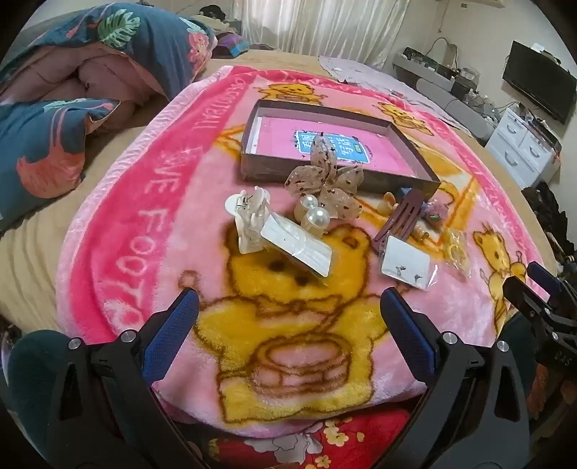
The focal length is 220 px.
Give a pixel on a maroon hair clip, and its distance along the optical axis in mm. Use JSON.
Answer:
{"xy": [400, 217], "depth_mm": 246}

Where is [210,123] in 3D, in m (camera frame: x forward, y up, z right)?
(0.377, 0.206, -0.150)

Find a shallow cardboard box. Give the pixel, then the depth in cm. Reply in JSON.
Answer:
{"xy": [252, 159], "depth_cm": 25.6}

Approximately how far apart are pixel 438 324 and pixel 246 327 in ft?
0.651

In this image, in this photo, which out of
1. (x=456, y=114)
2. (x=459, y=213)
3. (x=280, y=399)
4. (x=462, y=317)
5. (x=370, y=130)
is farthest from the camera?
(x=456, y=114)

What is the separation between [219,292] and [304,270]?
0.250ft

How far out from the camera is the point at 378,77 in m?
1.143

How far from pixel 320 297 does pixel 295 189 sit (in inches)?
4.15

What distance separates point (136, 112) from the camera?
16.95 inches

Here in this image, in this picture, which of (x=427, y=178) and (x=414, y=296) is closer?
(x=414, y=296)

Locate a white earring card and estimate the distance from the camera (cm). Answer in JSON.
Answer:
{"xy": [298, 245], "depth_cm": 19.2}

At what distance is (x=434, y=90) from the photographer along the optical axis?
1.600m

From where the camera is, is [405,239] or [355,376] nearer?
[355,376]

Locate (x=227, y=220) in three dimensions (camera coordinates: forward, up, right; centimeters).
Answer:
(23.0, 1.0, -6.3)

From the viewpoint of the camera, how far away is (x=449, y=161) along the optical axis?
453mm

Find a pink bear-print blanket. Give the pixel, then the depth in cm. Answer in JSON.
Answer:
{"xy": [162, 231], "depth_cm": 21.4}

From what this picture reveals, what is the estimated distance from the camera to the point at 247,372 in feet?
0.489

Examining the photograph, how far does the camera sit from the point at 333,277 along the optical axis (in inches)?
7.94

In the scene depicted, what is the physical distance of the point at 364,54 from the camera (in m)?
2.047

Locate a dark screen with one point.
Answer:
[537, 83]

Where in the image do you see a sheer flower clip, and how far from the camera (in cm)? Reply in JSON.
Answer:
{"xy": [325, 177], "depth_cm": 23.7}

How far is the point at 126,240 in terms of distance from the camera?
19.7 centimetres

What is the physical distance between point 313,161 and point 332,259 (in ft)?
0.363
